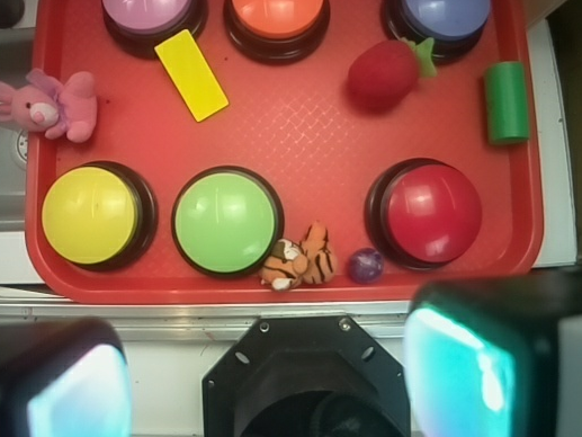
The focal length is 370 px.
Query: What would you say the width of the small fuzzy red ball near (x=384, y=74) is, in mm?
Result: The breadth of the small fuzzy red ball near (x=384, y=74) is about 57 mm.
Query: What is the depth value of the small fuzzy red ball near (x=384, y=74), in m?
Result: The range from the camera to the small fuzzy red ball near (x=384, y=74) is 0.270 m.
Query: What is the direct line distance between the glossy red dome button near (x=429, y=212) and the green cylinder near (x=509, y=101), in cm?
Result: The 3D distance between the glossy red dome button near (x=429, y=212) and the green cylinder near (x=509, y=101) comes to 11.4 cm.
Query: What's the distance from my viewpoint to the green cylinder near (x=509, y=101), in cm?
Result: In camera coordinates, the green cylinder near (x=509, y=101) has a depth of 28.2 cm.
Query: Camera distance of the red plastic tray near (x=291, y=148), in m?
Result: The red plastic tray near (x=291, y=148) is at a depth of 0.307 m.
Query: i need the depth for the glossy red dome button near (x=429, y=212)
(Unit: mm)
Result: The distance between the lens and the glossy red dome button near (x=429, y=212) is 267 mm.
